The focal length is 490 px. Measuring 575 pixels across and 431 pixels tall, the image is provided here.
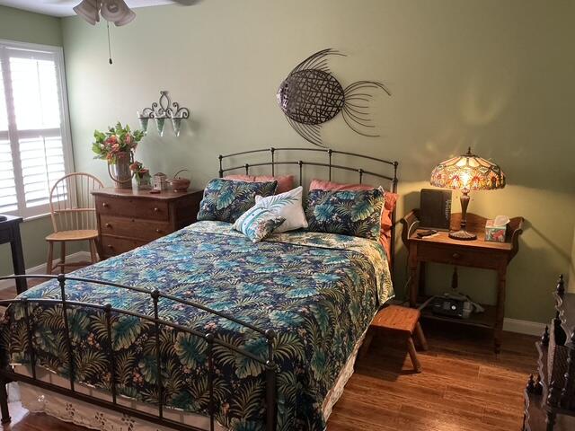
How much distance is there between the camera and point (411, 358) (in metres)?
3.07

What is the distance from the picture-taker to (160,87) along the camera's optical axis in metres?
4.44

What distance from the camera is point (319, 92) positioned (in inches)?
150

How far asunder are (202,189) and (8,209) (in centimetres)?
172

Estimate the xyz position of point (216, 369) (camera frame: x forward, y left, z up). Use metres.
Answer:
(1.95, 0.28, -0.61)

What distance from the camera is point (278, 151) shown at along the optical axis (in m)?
4.07

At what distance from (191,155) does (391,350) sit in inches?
95.2

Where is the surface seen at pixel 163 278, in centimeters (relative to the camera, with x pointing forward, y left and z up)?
(258, 65, -33)

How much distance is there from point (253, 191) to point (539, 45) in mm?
2163

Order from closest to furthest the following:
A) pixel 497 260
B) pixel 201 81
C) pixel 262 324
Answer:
1. pixel 262 324
2. pixel 497 260
3. pixel 201 81

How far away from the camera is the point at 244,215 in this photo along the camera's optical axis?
11.5 feet

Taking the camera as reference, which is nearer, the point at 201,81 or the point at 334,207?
the point at 334,207

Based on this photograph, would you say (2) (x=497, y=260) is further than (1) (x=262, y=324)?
Yes

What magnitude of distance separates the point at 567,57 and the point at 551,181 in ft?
2.59

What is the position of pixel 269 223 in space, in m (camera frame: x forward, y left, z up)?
(3.36, 0.13, -0.05)

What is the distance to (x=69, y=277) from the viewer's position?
2350 mm

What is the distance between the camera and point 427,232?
3.42 m

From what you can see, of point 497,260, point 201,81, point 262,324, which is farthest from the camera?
point 201,81

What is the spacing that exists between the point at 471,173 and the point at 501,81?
0.72 metres

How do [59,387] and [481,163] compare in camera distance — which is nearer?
[59,387]

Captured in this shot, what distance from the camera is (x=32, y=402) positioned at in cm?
249

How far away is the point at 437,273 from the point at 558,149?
118cm

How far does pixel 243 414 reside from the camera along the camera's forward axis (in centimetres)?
190
